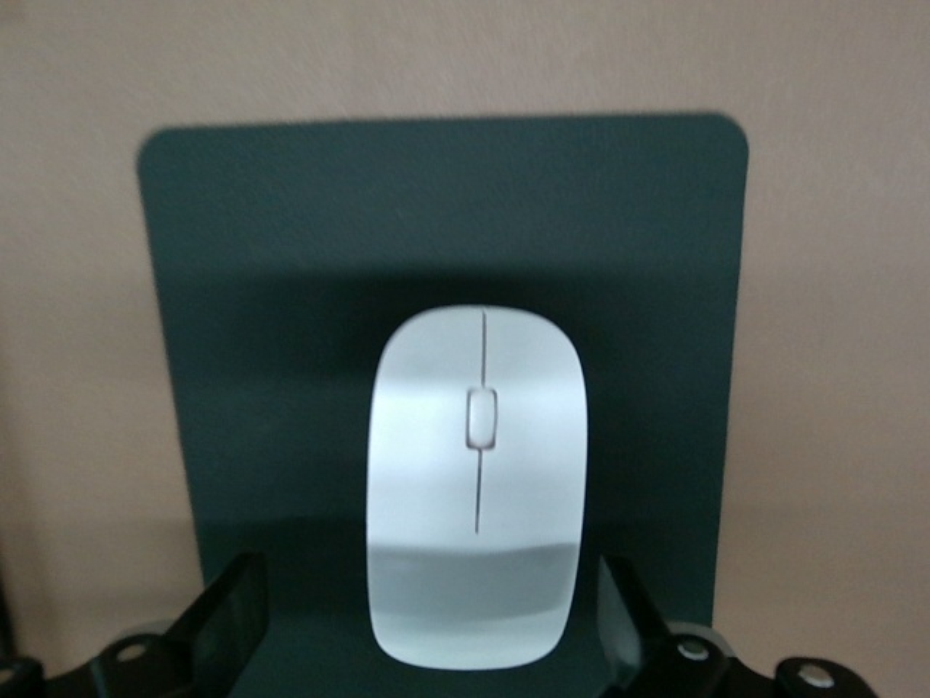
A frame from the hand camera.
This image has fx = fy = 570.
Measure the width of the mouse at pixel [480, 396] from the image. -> Approximately 0.057 m.
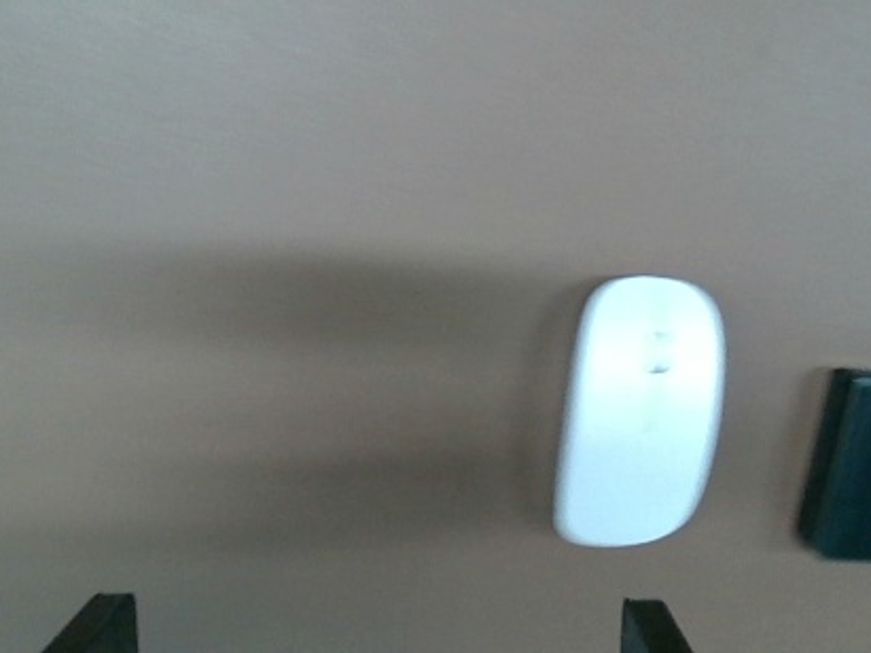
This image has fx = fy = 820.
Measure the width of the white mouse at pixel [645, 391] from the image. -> Approximately 0.060 m.
